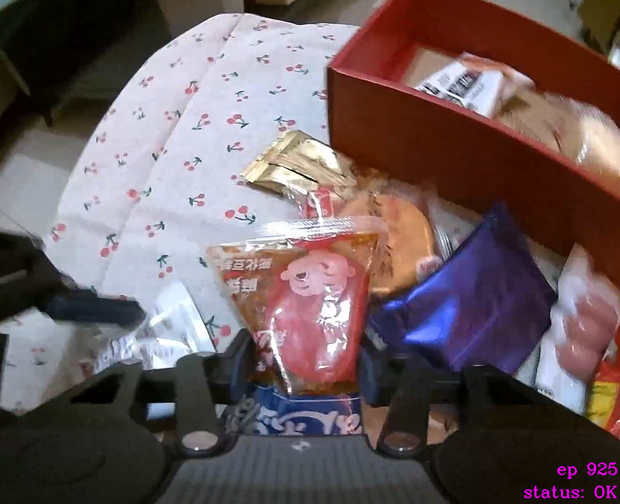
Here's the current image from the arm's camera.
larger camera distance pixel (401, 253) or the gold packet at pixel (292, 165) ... the gold packet at pixel (292, 165)
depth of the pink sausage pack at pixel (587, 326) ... 0.145 meters
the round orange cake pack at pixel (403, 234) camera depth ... 0.161 meters
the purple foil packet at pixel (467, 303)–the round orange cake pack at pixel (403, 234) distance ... 0.045 meters
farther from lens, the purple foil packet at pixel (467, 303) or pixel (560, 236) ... pixel (560, 236)
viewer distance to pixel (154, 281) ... 0.183 meters
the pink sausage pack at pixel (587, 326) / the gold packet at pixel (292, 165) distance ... 0.202 meters
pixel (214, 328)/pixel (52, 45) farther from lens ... pixel (52, 45)
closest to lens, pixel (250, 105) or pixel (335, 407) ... pixel (335, 407)
